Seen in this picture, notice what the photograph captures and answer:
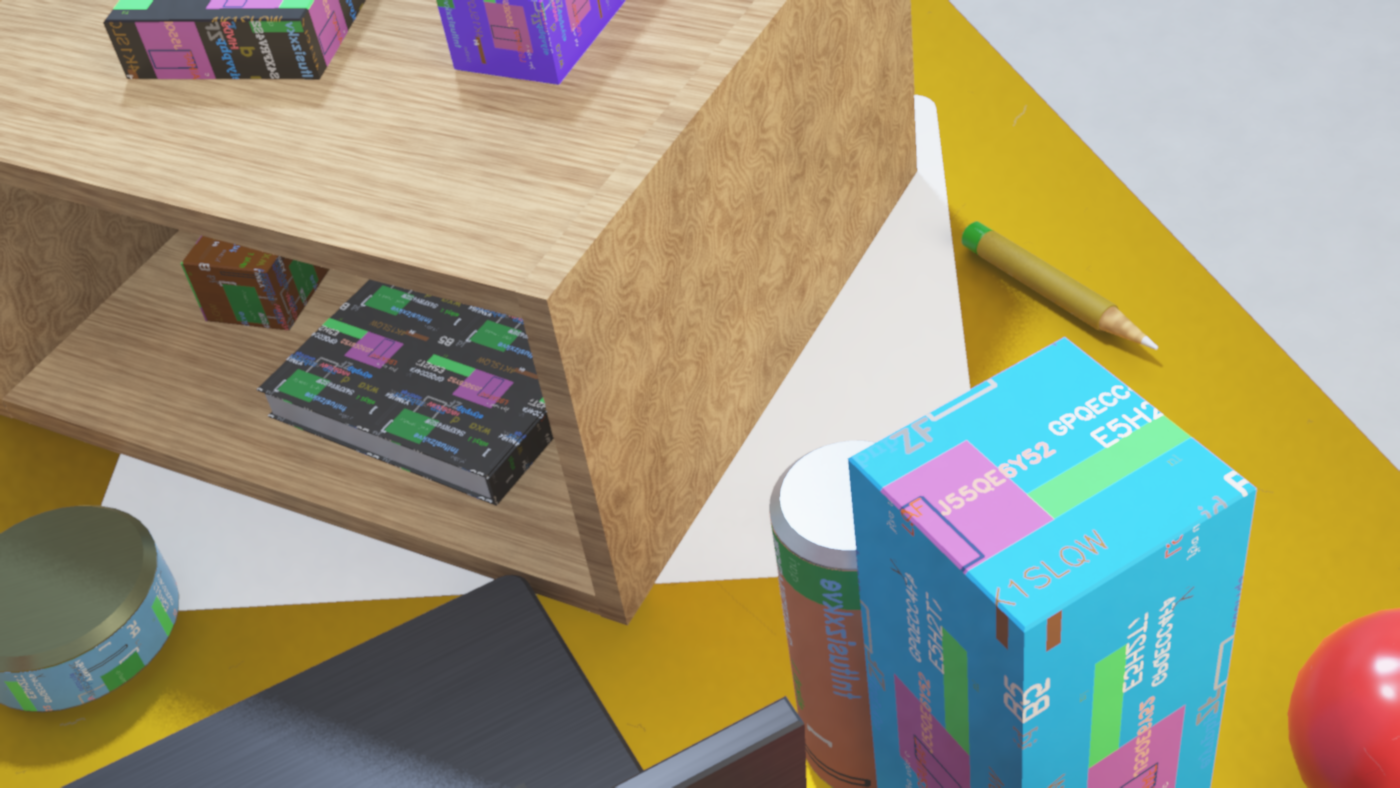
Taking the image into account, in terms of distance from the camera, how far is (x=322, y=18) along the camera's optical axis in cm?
66.0

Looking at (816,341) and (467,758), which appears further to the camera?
(816,341)

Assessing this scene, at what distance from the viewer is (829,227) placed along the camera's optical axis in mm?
760

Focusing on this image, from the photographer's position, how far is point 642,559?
2.180ft

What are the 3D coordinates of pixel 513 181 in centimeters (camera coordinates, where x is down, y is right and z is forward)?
(-7.5, -6.6, 59.8)

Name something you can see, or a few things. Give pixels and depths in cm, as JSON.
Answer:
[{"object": "marker", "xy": [1051, 283], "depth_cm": 76.2}]

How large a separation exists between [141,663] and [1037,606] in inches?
16.08

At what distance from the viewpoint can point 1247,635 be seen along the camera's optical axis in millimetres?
628

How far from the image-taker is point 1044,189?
0.83m

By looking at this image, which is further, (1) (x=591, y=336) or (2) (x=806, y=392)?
(2) (x=806, y=392)

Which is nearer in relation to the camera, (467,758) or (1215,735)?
(1215,735)

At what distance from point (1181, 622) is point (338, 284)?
19.60 inches

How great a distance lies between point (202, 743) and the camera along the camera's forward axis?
636 millimetres

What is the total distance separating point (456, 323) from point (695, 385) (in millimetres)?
146

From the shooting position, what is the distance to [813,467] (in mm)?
532

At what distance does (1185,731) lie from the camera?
1.590ft

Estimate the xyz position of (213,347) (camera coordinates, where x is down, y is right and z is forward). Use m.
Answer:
(-0.022, -0.230, 0.801)

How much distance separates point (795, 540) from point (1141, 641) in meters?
0.12
